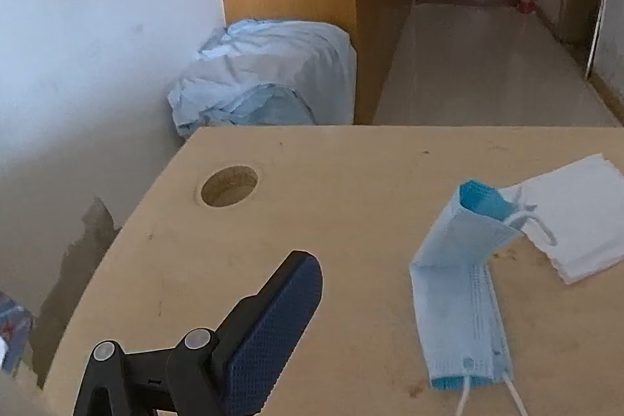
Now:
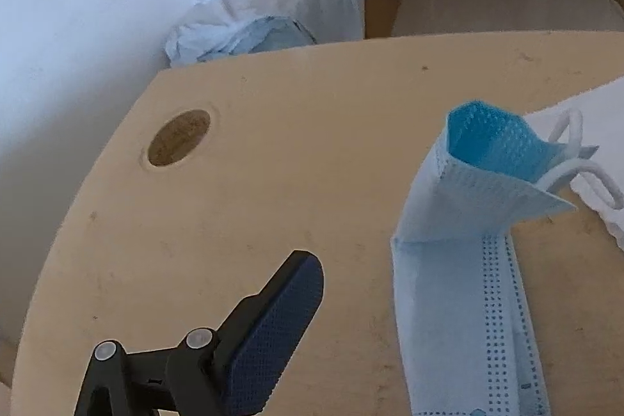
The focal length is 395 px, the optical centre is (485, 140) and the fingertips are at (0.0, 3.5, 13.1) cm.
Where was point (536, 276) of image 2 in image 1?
[503, 290]
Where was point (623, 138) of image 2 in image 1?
[566, 206]
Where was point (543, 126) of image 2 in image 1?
[509, 194]
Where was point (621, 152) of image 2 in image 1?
[564, 215]
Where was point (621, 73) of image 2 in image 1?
[571, 161]
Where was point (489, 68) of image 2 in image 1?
[474, 154]
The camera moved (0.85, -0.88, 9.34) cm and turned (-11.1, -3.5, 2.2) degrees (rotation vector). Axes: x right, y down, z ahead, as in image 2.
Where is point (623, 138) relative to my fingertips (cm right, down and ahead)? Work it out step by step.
Match in image 1: (566, 206)
Lens distortion: small
Corrected for the turn = (566, 206) rotated by (11.1, 3.5, -2.2) degrees = (591, 126)
Disparity in x = 591 - 623 = -32 px
Pixels from centre = 591 - 485 = 106 px
Depth = (focal length * move right - pixels from centre * move ahead) / disparity = (395 * 0.85 - 106 * 9.34) / (-32) = (335.75 - 990.04) / (-32) = -654.29 / (-32) = 20.4 cm
Right of the camera ≈ 7.4 cm
Down from the camera ≈ -0.1 cm
From the fingertips = (right, down, depth) - fingertips = (7.4, -0.1, 20.4) - (0.0, 3.5, 13.1) = (7.4, -3.6, 7.3) cm
Between the fingers? no
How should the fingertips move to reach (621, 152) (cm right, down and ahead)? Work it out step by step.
Match in image 1: (564, 215)
Lens distortion: too large to triangulate
Estimated depth ≈ 19.1 cm
Right of the camera ≈ 6.9 cm
Down from the camera ≈ 0.6 cm
From the fingertips = (right, down, depth) - fingertips = (6.9, 0.6, 19.1) - (0.0, 3.5, 13.1) = (6.9, -2.9, 6.0) cm
Between the fingers? no
